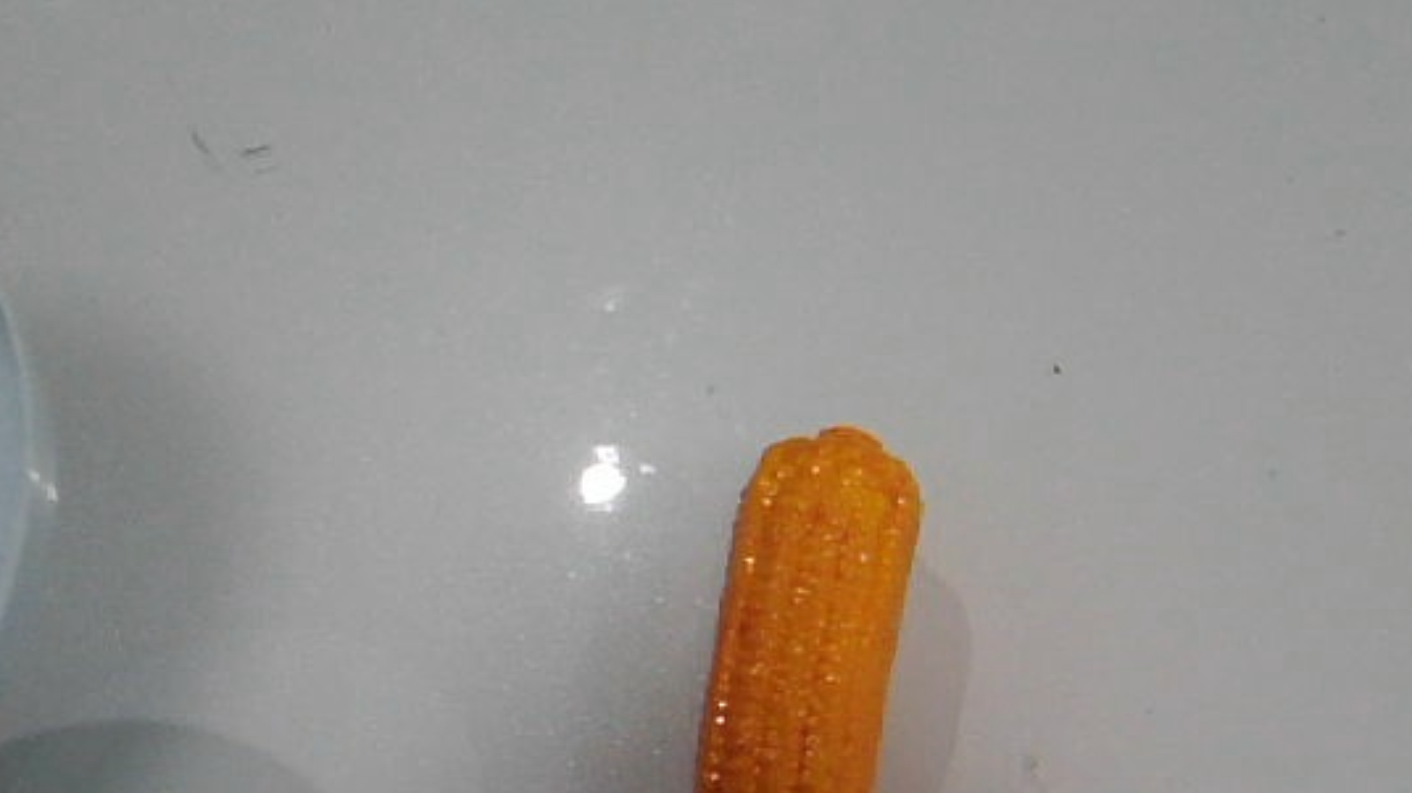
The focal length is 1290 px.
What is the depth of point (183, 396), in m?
0.399
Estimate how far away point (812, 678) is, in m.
0.289
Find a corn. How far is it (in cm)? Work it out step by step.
Pixel: (825, 522)
Opposite edges: (707, 698), (881, 728)
Span in pixels = √((881 - 707)² + (728 - 698)²) = 177 px
True span ≈ 4.1 cm
Depth = focal length × true span / span in pixels = 1290 × 4.1 / 177 = 29.9 cm
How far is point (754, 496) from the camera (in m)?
0.318
